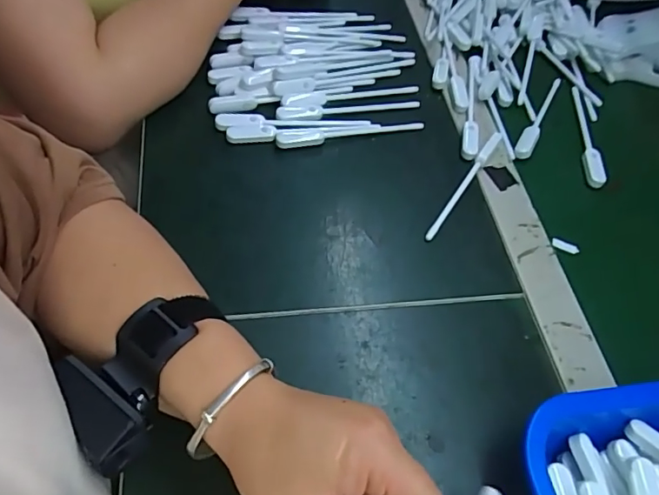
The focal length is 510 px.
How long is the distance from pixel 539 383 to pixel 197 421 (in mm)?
235

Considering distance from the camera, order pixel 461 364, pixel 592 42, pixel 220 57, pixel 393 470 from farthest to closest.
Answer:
pixel 592 42
pixel 220 57
pixel 461 364
pixel 393 470

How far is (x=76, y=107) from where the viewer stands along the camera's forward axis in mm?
424

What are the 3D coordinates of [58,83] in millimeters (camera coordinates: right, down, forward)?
(-225, -136, 409)

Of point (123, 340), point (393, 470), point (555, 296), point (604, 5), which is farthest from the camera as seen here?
point (604, 5)

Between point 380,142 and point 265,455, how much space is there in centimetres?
32.1

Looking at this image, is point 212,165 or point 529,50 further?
point 529,50

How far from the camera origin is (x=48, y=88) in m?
0.414

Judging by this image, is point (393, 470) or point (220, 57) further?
point (220, 57)

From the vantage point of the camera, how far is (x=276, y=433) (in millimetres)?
229

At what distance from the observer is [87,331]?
0.278m

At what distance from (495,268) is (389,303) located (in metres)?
0.097

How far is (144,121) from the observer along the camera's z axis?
0.455 meters

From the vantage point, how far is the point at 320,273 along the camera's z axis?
386 millimetres

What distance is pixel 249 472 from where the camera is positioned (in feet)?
0.757

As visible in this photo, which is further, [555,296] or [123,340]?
[555,296]

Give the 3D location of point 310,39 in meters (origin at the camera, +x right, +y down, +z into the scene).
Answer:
(-0.020, -0.216, 0.526)

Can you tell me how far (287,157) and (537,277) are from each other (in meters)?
0.231

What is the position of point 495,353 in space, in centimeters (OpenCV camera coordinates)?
(11.8, 7.5, 36.5)

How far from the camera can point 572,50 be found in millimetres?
581

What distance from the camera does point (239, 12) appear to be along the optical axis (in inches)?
21.24

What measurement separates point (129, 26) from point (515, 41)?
41.2 cm

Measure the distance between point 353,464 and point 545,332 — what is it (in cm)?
22.5
